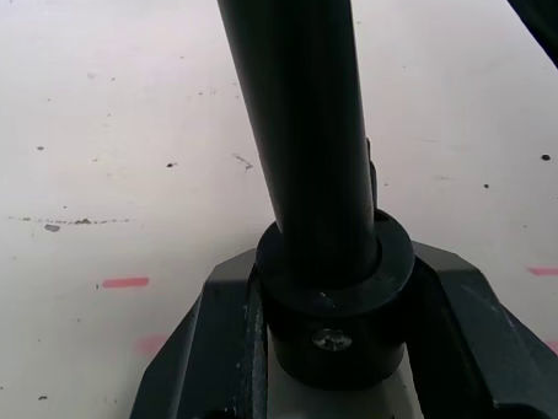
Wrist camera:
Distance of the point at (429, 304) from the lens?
About 7.5 cm
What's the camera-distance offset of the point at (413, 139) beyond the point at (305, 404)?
About 5.5 cm
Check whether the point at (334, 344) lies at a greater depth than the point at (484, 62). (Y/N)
N
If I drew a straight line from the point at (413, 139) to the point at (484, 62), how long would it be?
About 5.9 cm
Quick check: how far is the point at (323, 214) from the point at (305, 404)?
About 4.3 cm
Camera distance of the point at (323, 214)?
About 7.2 cm
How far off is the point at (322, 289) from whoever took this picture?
About 7.8 cm
